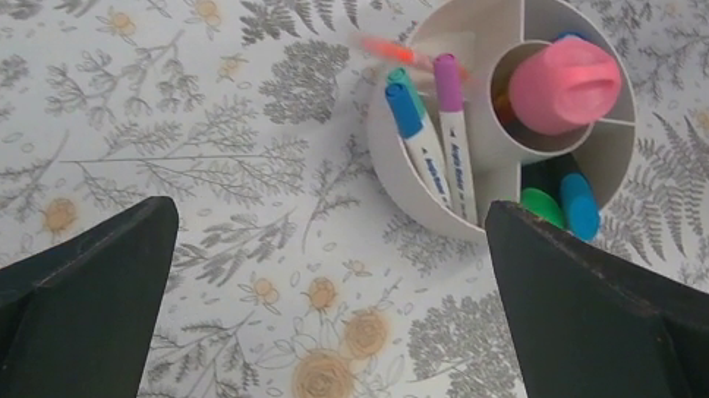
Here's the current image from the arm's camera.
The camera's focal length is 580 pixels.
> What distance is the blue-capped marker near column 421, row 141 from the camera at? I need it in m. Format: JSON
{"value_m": 0.309}
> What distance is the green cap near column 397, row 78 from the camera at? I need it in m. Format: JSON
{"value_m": 0.297}
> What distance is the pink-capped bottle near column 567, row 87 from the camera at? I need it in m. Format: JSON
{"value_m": 0.263}
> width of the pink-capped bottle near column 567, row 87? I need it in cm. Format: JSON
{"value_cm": 5.2}
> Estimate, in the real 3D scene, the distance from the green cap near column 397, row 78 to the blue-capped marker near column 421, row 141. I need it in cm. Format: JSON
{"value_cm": 3.7}
